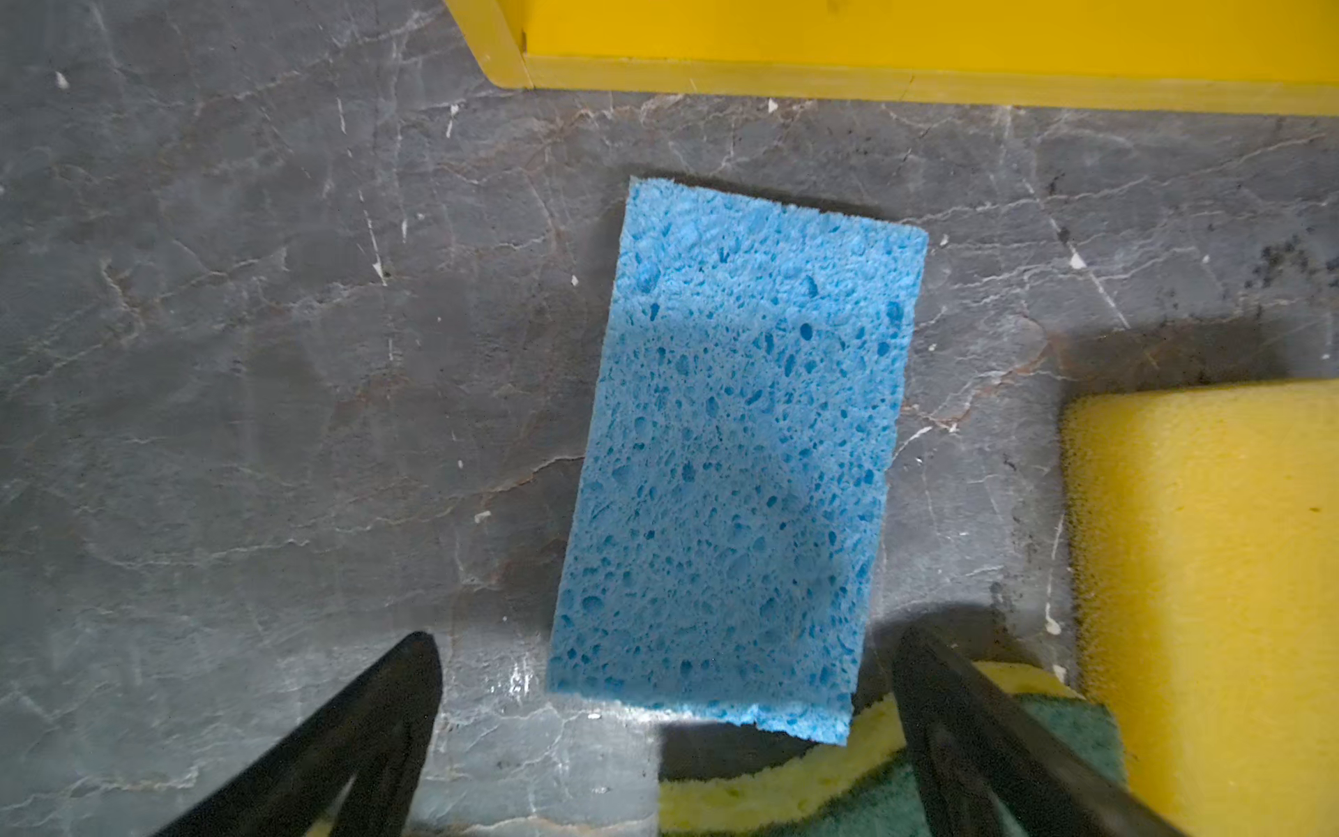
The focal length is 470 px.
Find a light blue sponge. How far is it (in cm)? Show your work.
Pixel: (713, 597)
Edges: (589, 434), (885, 485)
Size in pixels = sqrt((885 - 589)^2 + (485 - 434)^2) = 300 px
Physical size: about 7.4 cm
Distance = focal length * physical size / size in pixels = 470 * 7.4 / 300 = 11.6 cm
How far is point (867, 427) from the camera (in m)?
0.116
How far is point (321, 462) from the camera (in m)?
0.128
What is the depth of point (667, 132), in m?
0.130
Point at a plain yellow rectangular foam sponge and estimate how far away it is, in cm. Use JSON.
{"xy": [1201, 475], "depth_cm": 10.4}
